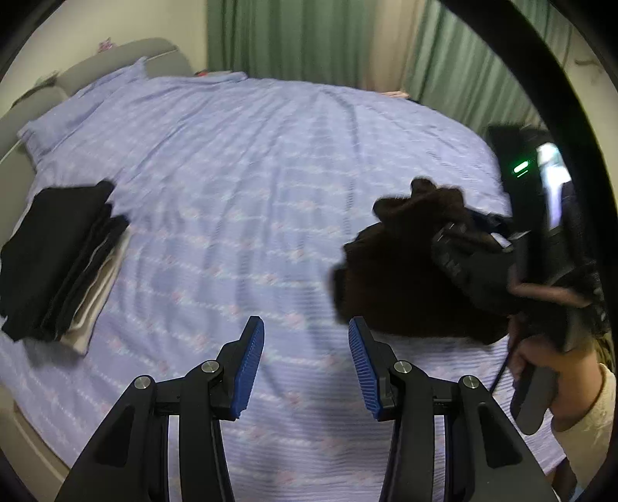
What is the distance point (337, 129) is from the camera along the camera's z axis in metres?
0.564

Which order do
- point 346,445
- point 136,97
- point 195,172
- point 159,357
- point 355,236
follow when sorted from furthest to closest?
point 136,97 → point 195,172 → point 355,236 → point 159,357 → point 346,445

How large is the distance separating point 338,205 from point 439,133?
73.6 centimetres

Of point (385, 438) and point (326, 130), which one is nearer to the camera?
point (385, 438)

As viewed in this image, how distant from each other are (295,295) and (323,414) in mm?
152

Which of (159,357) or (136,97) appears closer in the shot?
(159,357)

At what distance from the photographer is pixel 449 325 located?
0.817 ft

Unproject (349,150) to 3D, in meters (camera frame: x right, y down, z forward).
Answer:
(0.101, -0.259, 0.503)

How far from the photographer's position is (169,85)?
1.961 feet

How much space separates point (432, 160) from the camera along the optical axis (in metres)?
0.560

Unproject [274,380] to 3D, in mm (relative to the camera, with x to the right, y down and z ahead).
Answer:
(-36, 133, 241)

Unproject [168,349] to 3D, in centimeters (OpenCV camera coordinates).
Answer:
(-17.2, 11.0, 24.7)

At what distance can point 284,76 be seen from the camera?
157.5 centimetres

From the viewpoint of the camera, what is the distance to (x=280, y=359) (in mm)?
255

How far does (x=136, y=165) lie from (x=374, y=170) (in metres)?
0.550

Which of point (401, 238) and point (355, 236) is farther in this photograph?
point (355, 236)

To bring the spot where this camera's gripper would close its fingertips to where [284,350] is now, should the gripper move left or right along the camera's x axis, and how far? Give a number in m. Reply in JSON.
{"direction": "left", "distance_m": 0.025}

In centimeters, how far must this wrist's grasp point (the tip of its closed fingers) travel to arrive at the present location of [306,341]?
15.1

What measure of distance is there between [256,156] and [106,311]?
0.410 m

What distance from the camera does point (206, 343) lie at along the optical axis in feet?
0.848

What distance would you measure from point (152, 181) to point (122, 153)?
174 mm

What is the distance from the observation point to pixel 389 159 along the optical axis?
0.511 meters

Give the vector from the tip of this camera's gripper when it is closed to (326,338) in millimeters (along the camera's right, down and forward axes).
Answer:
(25, 57, 141)

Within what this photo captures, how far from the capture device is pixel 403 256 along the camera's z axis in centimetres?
24.5

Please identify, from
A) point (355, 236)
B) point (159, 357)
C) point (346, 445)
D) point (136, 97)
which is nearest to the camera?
point (346, 445)

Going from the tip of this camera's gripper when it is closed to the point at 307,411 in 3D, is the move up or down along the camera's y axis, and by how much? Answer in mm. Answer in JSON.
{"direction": "down", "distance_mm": 129}

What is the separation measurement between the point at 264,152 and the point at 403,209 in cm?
36.8
